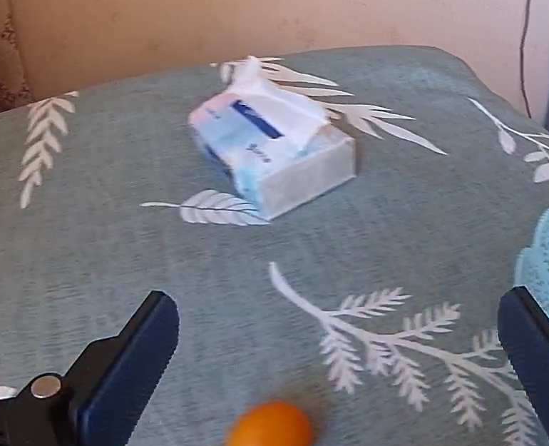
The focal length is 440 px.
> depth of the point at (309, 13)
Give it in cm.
About 104.8 centimetres.
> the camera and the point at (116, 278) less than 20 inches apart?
Yes.
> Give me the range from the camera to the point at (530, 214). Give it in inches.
About 12.5 inches.
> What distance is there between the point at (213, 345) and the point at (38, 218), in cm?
About 21.3 centimetres.
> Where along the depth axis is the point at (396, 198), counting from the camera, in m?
About 0.345 metres.
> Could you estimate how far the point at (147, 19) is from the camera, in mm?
About 972 millimetres.
